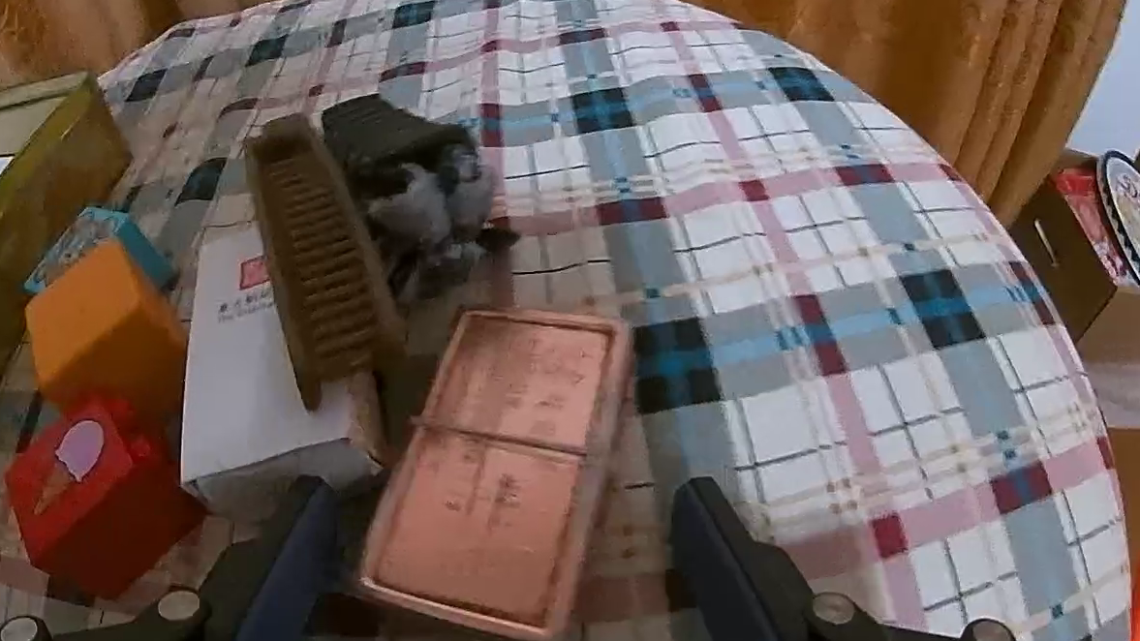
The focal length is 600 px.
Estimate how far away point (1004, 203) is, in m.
0.487
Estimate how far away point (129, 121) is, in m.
0.268
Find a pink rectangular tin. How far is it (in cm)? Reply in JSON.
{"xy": [486, 512], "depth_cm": 11.0}
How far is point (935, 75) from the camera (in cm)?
41.3
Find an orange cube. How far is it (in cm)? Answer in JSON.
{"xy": [105, 333], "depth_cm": 12.3}
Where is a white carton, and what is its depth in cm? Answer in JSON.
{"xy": [250, 434], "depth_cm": 11.6}
